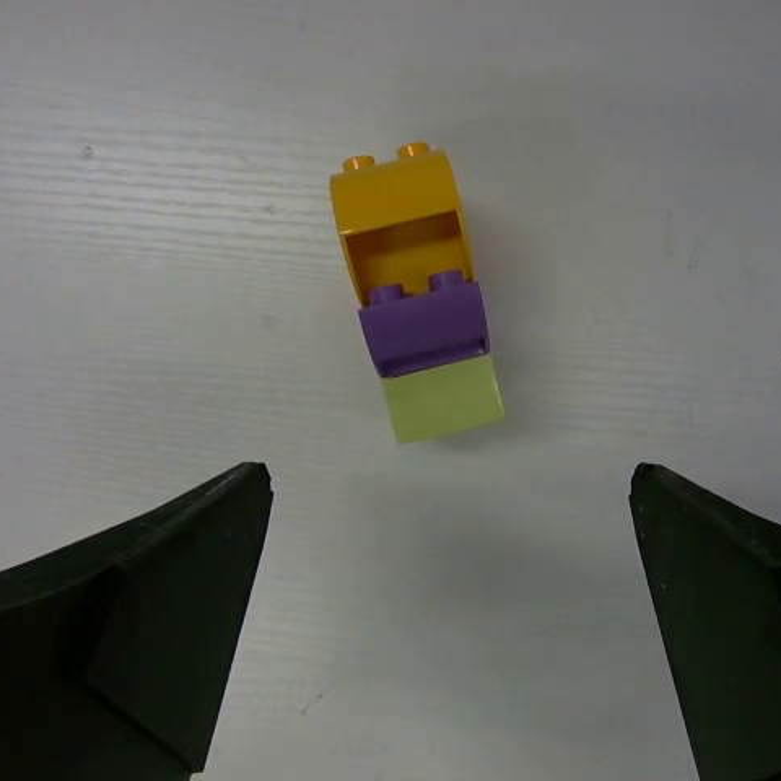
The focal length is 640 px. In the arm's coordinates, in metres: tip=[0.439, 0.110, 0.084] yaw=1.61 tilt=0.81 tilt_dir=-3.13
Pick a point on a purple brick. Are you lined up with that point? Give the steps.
Purple brick: pixel (431, 329)
Going straight down, the gripper lands at: (445, 438)
Gap right in the picture ≈ -0.004 m
Gap up in the picture ≈ 0.035 m
Picture right, in the arm's axes = (cos(yaw), sin(yaw)) = (cos(1.61), sin(1.61)) = (-0.039, 0.999)
Picture up, in the arm's axes = (-sin(yaw), cos(yaw)) = (-0.999, -0.039)
Move = gap right · picture right + gap up · picture up = -0.004 · (-0.039, 0.999) + 0.035 · (-0.999, -0.039) = (-0.035, -0.005) m
Target = tip + move = (0.439, 0.110) + (-0.035, -0.005) = (0.404, 0.105) m
Length of the move = √((-0.035)² + (-0.005)²) = 0.035 m
Lined up (within 0.02 m)? 0.035 ≥ 0.02, so no
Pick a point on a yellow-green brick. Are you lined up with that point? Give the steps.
Yellow-green brick: pixel (454, 397)
Going straight down, the gripper lands at: (445, 438)
Gap right in the picture ≈ 0.003 m
Gap up in the picture ≈ 0.017 m
Picture right, in the arm's axes = (cos(yaw), sin(yaw)) = (cos(1.61), sin(1.61)) = (-0.039, 0.999)
Picture up, in the arm's axes = (-sin(yaw), cos(yaw)) = (-0.999, -0.039)
Move = gap right · picture right + gap up · picture up = 0.003 · (-0.039, 0.999) + 0.017 · (-0.999, -0.039) = (-0.017, 0.002) m
Target = tip + move = (0.439, 0.110) + (-0.017, 0.002) = (0.422, 0.112) m
Length of the move = √((-0.017)² + 0.002²) = 0.017 m
Lined up (within 0.02 m)? 0.017 < 0.02, so yes
